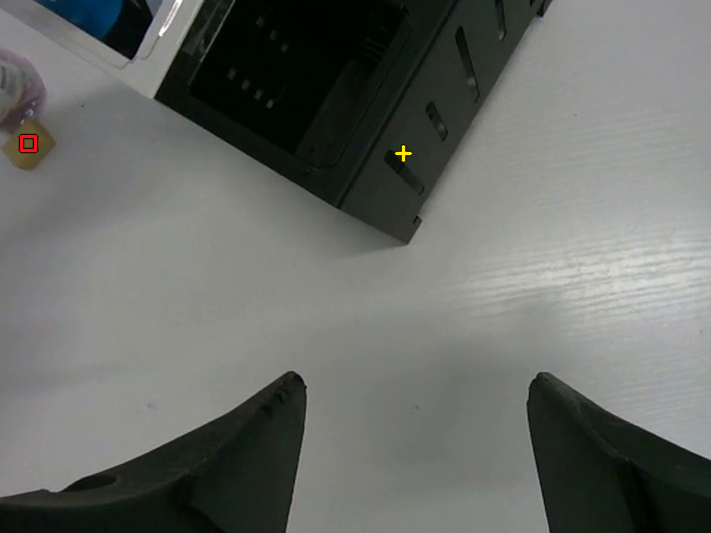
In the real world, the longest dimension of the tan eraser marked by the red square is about 3.7 cm.
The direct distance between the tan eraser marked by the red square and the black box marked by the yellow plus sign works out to 32.9 cm.
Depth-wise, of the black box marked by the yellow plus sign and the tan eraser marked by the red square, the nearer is the black box.
